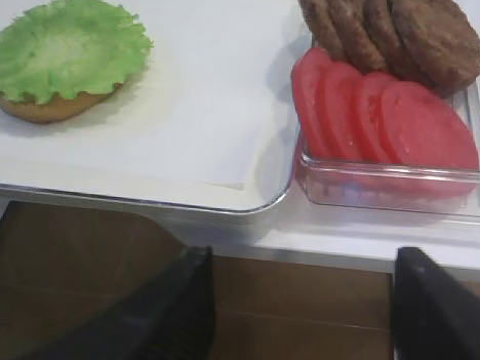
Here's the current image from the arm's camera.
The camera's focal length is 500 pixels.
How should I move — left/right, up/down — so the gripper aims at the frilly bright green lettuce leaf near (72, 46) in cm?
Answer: left by 16.5cm / up by 2.4cm
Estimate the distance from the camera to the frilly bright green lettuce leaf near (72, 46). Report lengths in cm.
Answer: 36.0cm
